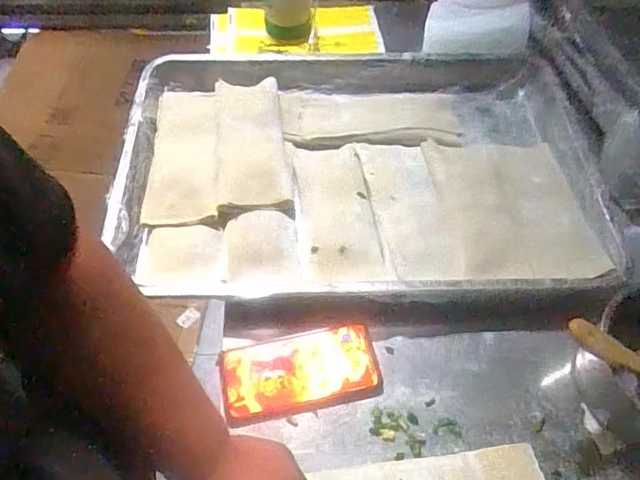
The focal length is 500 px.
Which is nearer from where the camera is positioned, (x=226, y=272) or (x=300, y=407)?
(x=300, y=407)

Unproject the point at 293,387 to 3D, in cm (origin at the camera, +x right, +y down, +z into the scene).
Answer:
(-2.7, 15.0, 50.7)

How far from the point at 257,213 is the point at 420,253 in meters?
0.197

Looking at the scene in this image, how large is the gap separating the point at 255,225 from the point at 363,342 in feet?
0.613

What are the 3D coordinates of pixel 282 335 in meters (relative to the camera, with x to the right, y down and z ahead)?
(-0.042, 0.107, 0.558)

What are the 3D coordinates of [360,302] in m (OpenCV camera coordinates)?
(0.044, 0.067, 0.538)

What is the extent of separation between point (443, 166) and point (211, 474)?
47.0 centimetres

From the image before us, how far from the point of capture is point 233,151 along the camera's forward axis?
25.29 inches

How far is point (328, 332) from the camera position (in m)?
0.543

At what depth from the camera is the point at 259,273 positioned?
1.865ft

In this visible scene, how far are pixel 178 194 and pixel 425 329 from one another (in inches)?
13.12

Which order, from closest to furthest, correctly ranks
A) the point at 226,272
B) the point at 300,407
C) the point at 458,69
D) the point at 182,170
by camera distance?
the point at 300,407, the point at 226,272, the point at 182,170, the point at 458,69

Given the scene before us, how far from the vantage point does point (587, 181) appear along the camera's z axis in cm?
62.4

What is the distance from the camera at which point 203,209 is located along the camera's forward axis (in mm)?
597

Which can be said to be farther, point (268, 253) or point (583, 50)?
point (583, 50)

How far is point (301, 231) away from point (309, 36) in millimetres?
385

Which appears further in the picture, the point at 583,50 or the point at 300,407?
the point at 583,50

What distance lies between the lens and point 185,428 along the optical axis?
1.222 feet

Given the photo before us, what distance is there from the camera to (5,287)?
302 mm

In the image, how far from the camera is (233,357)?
52.2cm

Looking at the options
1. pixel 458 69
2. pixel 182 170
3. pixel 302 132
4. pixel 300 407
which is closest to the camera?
pixel 300 407

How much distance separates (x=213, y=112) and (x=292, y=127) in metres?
0.111

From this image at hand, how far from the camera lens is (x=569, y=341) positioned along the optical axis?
54.9 centimetres
